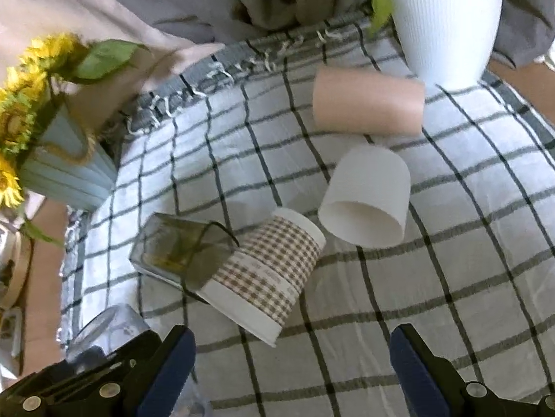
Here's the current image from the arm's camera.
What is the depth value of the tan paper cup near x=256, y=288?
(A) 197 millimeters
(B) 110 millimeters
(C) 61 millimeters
(A) 197 millimeters

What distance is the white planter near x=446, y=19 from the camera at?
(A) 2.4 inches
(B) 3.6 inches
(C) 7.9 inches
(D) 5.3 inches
(C) 7.9 inches

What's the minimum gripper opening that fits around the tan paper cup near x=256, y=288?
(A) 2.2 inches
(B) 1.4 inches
(A) 2.2 inches

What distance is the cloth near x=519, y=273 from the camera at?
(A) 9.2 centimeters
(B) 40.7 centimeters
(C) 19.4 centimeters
(C) 19.4 centimeters

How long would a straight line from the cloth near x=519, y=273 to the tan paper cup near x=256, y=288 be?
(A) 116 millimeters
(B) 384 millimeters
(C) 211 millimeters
(C) 211 millimeters

